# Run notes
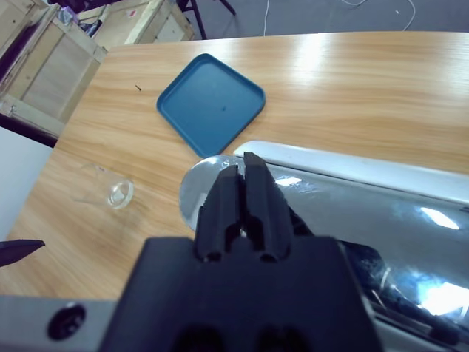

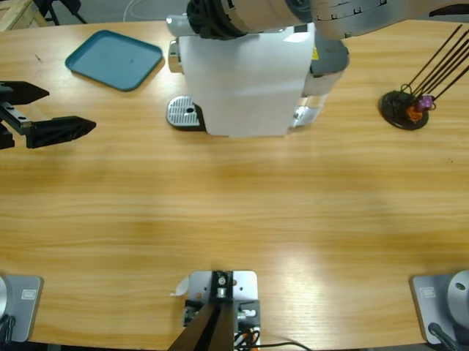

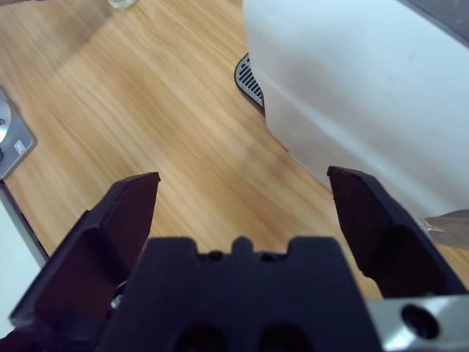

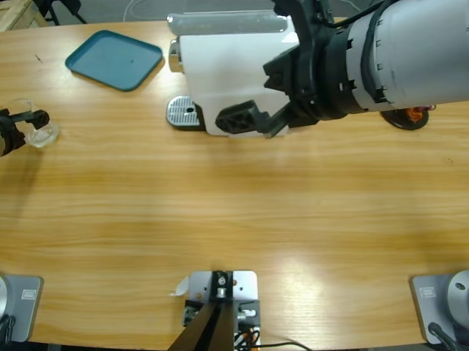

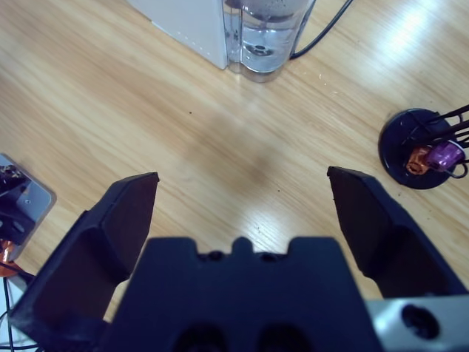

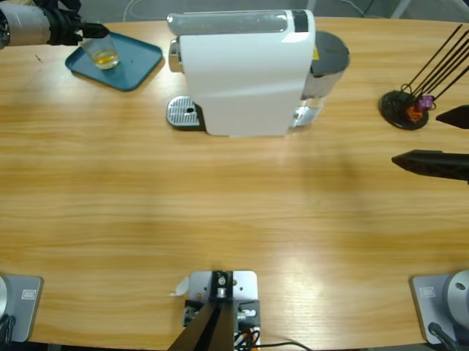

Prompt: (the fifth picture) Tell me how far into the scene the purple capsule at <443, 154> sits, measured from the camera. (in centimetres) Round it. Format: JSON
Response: {"answer_cm": 23}

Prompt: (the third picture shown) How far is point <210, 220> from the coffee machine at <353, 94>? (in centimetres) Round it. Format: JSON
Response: {"answer_cm": 24}

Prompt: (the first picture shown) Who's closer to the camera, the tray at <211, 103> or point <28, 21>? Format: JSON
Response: {"answer": "tray at <211, 103>"}

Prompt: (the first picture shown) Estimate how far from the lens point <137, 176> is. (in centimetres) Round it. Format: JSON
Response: {"answer_cm": 47}

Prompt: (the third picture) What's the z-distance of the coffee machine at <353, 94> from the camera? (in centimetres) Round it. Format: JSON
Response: {"answer_cm": 13}

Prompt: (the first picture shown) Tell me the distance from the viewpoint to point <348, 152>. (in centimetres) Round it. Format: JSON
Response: {"answer_cm": 31}

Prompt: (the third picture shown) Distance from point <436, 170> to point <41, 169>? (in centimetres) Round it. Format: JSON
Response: {"answer_cm": 52}

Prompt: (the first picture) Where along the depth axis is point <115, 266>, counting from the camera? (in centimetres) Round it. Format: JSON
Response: {"answer_cm": 41}

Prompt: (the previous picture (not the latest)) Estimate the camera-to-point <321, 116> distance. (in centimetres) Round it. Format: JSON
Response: {"answer_cm": 30}

